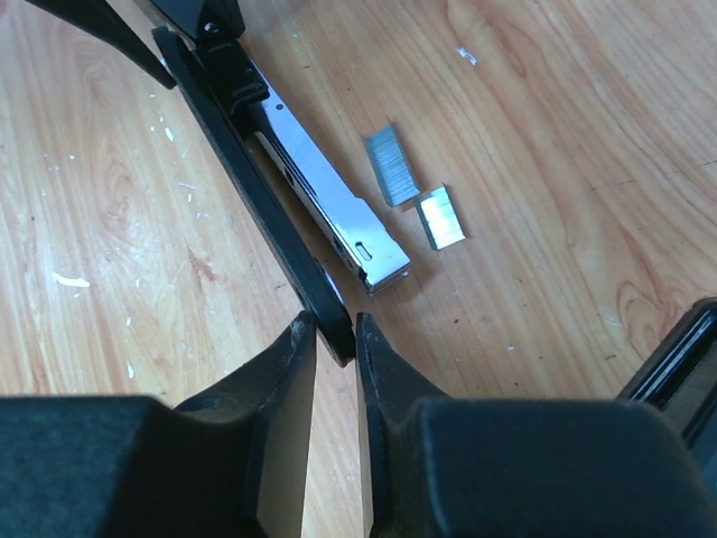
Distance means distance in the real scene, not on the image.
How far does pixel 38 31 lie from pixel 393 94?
0.256m

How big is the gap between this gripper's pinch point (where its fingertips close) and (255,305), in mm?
61

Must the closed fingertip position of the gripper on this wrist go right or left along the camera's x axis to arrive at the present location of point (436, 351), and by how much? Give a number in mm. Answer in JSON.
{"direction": "right", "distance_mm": 37}

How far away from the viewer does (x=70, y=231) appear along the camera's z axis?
0.254 m

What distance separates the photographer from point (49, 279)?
260 mm

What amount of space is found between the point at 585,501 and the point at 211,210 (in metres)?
0.205

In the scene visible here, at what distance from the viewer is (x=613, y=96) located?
0.467 ft

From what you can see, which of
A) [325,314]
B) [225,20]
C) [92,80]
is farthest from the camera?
[92,80]

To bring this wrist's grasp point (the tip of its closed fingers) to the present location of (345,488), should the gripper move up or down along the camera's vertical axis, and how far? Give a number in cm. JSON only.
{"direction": "down", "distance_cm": 7.0}

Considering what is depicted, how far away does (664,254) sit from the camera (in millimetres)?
134

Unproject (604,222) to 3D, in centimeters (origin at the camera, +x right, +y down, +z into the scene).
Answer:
(8.2, -1.4, 14.2)

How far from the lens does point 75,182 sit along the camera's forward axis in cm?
25.5

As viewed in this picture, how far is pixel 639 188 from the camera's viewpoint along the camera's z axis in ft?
0.453

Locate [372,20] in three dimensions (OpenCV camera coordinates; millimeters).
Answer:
(7, -102, 180)

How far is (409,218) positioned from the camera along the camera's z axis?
6.66 inches

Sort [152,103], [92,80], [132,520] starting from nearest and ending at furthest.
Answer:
1. [132,520]
2. [152,103]
3. [92,80]

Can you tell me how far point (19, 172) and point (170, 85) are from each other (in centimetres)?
16.0

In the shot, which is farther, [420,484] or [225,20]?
[225,20]

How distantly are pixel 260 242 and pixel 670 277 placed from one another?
0.155 metres

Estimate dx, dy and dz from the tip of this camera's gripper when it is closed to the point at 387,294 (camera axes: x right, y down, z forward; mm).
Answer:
(19, -9, 22)

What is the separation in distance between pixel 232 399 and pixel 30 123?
0.296m

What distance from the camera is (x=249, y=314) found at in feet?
0.650

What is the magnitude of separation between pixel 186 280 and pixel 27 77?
195mm

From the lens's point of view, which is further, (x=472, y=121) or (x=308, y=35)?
(x=308, y=35)

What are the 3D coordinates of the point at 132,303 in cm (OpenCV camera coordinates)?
(-11.8, 2.0, 22.9)

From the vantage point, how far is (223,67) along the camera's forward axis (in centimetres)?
17.8
